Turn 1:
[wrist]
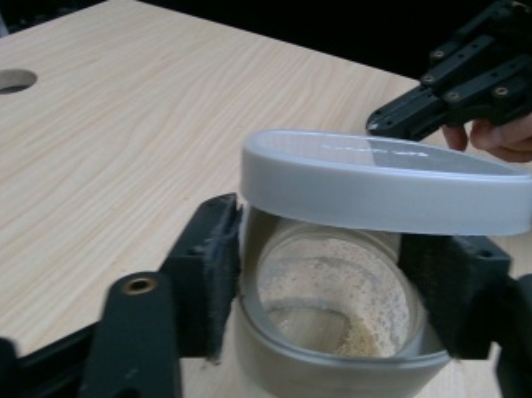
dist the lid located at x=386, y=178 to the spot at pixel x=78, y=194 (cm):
25.0
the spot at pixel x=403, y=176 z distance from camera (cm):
6.8
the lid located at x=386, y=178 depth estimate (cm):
6.8
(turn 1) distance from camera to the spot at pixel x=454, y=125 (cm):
19.4
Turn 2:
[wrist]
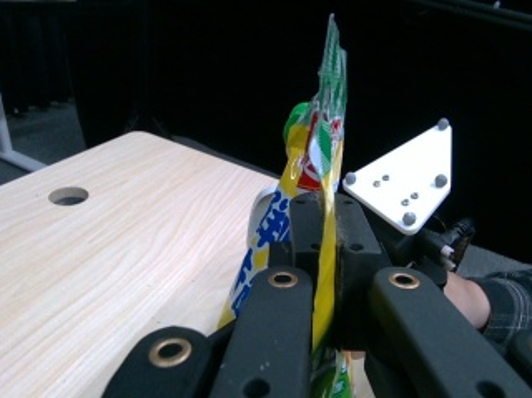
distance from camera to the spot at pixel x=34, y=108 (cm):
224.5
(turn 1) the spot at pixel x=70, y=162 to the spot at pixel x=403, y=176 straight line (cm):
28.2
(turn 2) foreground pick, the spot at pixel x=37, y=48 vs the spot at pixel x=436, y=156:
spot at pixel x=436, y=156
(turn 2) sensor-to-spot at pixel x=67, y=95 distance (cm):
239.7
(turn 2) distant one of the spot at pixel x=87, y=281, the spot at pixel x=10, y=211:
spot at pixel x=10, y=211
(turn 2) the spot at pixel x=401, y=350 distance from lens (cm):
5.9
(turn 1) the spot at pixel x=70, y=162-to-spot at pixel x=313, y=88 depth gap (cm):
10.0
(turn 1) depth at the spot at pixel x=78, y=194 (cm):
26.4
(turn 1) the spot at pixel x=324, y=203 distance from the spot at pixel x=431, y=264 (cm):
3.2
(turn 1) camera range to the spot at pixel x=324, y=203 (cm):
7.3
